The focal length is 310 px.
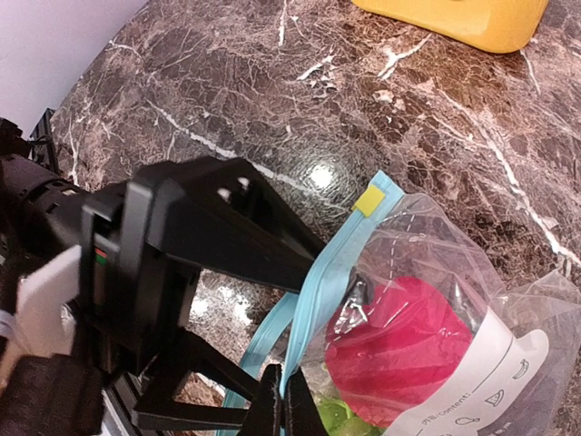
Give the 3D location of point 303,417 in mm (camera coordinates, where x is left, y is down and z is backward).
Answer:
(-5, 47, -63)

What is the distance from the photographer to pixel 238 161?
0.123 m

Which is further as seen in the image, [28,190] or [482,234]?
[482,234]

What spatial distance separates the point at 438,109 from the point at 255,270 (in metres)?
0.196

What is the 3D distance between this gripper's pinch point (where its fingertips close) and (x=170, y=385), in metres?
0.077

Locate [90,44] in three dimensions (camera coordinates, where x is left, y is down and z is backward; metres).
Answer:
(0.363, -0.330, -0.447)

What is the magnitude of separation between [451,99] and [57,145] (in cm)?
54.8

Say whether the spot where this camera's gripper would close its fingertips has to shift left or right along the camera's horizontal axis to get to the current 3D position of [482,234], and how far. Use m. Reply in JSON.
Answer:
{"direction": "right", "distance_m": 0.131}

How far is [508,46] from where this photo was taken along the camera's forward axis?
173 millimetres

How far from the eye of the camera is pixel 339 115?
0.234 meters

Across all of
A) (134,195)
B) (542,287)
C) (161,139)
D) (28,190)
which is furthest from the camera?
(161,139)

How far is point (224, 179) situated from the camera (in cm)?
10.6

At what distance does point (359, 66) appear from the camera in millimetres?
238

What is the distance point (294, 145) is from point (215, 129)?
3.33 inches

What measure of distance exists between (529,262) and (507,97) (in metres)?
0.125

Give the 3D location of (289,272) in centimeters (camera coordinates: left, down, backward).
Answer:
(-0.2, 1.6, -9.3)

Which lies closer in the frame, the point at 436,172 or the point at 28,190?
the point at 28,190

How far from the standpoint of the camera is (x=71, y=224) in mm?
108

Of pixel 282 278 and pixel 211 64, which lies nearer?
pixel 282 278

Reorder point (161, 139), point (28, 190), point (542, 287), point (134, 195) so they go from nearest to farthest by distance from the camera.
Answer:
point (134, 195)
point (28, 190)
point (542, 287)
point (161, 139)

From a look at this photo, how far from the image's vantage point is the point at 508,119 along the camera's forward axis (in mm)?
181

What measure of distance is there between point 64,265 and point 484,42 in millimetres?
294

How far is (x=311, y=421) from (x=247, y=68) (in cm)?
30.0

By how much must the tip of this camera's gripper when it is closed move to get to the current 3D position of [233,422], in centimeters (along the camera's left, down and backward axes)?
(2.4, 4.7, -3.4)

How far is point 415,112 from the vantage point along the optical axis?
0.693 feet

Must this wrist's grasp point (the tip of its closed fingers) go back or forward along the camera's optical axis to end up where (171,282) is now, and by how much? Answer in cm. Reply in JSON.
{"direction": "forward", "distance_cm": 4.6}

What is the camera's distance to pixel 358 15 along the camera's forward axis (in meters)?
0.253
